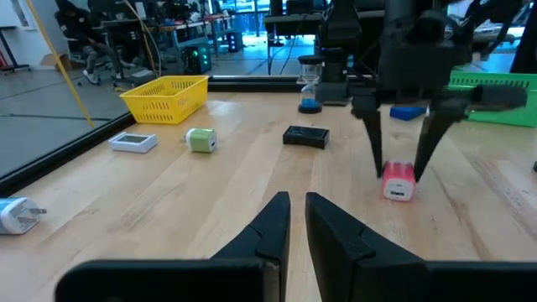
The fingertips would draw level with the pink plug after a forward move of one hundred forty-three millimetres.
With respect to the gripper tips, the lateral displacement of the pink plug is one hundred thirteen millimetres to the right.
